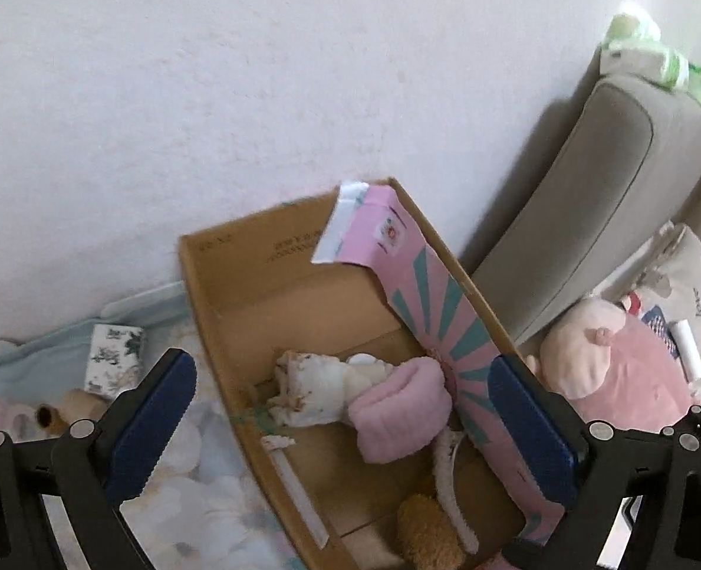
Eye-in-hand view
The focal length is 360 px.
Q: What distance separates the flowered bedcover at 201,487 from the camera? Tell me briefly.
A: The range from the camera to the flowered bedcover at 201,487 is 23.7 cm.
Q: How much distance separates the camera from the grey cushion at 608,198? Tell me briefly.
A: The z-distance from the camera to the grey cushion at 608,198 is 29.3 cm.
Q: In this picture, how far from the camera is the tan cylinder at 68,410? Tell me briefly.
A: The distance between the lens and the tan cylinder at 68,410 is 21.5 cm.
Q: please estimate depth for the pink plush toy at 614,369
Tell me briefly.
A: From the lens, the pink plush toy at 614,369 is about 45.6 cm away.
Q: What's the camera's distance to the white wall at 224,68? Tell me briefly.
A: The distance between the lens and the white wall at 224,68 is 15.8 cm.
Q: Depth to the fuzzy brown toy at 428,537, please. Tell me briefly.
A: The z-distance from the camera to the fuzzy brown toy at 428,537 is 20.6 cm.
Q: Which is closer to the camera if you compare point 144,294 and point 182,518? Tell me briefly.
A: Looking at point 144,294 and point 182,518, what sits nearer the lens is point 182,518.
